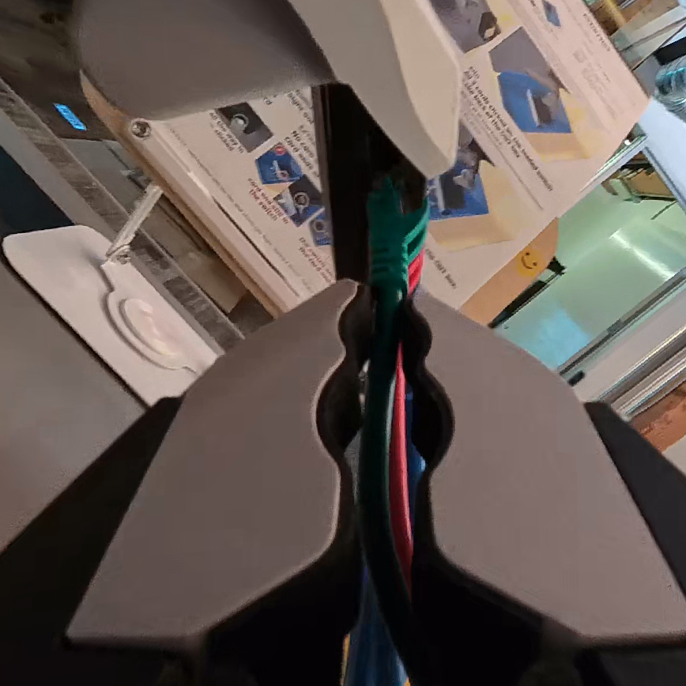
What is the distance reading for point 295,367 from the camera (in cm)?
10.4

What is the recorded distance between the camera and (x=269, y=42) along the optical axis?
0.349 feet

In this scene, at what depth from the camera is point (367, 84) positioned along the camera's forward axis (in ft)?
0.353

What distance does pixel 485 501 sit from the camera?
78 mm

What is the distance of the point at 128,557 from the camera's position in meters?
0.075

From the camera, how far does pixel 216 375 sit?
0.104m

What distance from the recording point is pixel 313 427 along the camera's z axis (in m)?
0.092

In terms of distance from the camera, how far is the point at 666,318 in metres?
4.091

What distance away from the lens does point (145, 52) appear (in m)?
0.110
